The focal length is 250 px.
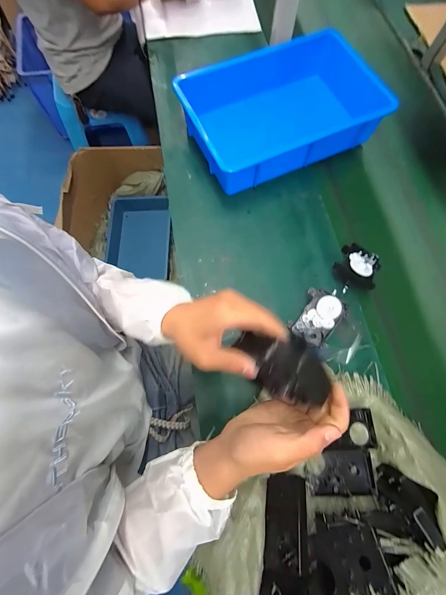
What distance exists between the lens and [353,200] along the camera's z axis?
653 mm

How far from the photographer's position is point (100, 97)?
953 millimetres

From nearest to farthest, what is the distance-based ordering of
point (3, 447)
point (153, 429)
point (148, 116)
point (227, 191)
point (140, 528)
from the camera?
point (3, 447), point (140, 528), point (153, 429), point (227, 191), point (148, 116)

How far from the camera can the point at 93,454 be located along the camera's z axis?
1.003ft

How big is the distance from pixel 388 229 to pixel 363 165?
6.93 inches

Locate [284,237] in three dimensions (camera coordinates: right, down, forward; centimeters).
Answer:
(12.9, -12.6, 53.1)

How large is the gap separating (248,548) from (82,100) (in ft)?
4.450

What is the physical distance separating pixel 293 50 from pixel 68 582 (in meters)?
0.932

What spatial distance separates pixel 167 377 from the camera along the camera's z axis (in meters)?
0.540

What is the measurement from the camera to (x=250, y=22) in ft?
2.463

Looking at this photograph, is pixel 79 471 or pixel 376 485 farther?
pixel 376 485

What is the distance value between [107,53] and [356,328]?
1.126 m

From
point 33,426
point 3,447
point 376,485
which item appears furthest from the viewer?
point 376,485

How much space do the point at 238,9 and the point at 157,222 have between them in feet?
2.547

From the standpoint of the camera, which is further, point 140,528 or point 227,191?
point 227,191

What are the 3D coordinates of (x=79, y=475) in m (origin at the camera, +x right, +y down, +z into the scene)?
(-0.154, 0.191, 0.274)

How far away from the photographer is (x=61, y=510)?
23.6cm

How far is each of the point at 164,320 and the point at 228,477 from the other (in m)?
0.182

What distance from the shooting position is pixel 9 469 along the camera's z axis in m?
0.199

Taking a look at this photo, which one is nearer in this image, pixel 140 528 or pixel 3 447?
pixel 3 447

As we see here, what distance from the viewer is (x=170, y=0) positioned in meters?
0.787

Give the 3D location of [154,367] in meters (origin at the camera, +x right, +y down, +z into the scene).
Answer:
(-0.145, 0.148, 0.539)

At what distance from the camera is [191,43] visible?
29.51 inches
